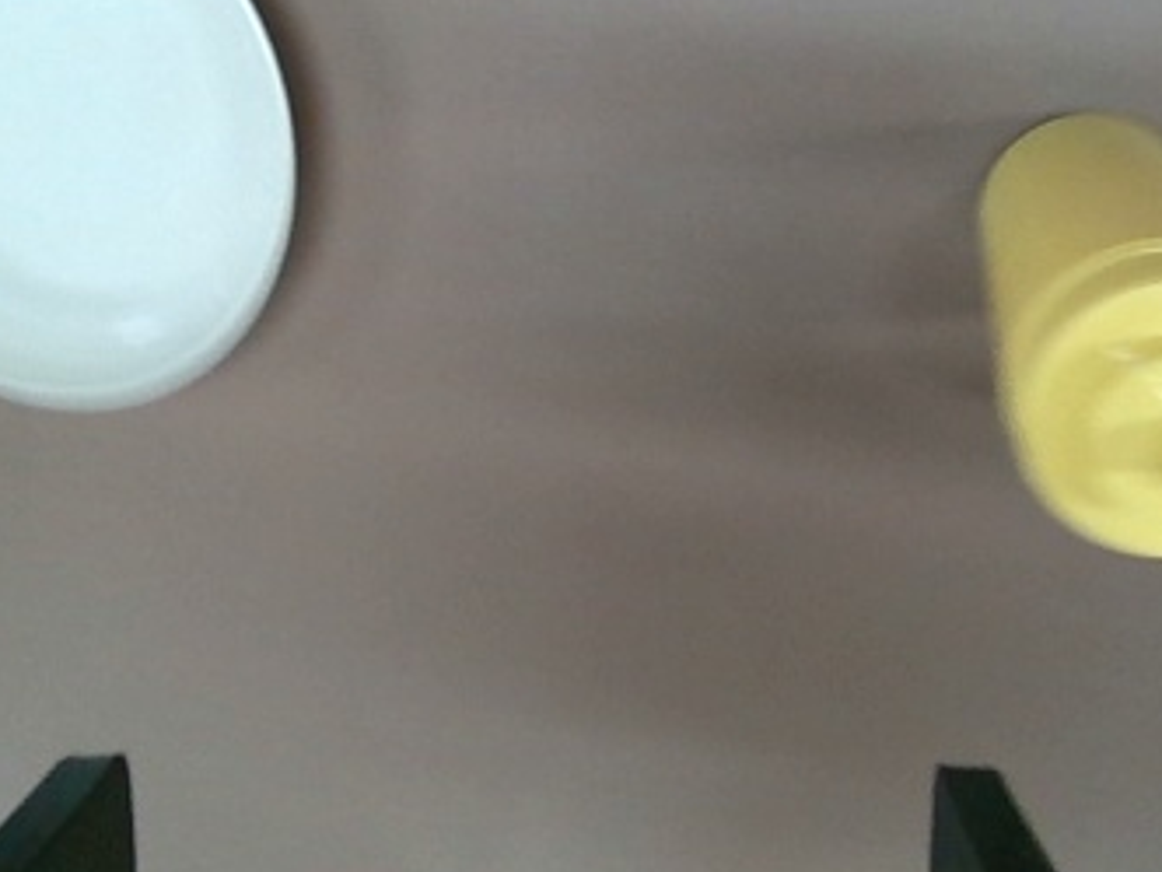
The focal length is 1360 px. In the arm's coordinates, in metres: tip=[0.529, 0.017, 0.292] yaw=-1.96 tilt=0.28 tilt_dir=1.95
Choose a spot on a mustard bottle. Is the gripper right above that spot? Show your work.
Mustard bottle: pixel (1160, 348)
Going straight down, the gripper lands at: (772, 211)
Offset right in the picture ~ 0.091 m
Offset up in the picture ~ 0.016 m (measured parallel to the ground, though from here the point appears below the landing spot)
Picture right, in the arm's axes = (cos(yaw), sin(yaw)) = (cos(-1.96), sin(-1.96)) = (-0.379, -0.925)
Picture up, in the arm's axes = (-sin(yaw), cos(yaw)) = (0.925, -0.379)
Move = offset right * picture right + offset up * picture up = 0.091 * (-0.379, -0.925) + 0.016 * (0.925, -0.379) = (-0.020, -0.090) m
Goal = tip + move = (0.529, 0.017) + (-0.020, -0.090) = (0.509, -0.073) m
Distance to move = sqrt((-0.020)**2 + (-0.090)**2) = 0.092 m
Lined up (within 0.02 m)? 0.092 >= 0.02, so no
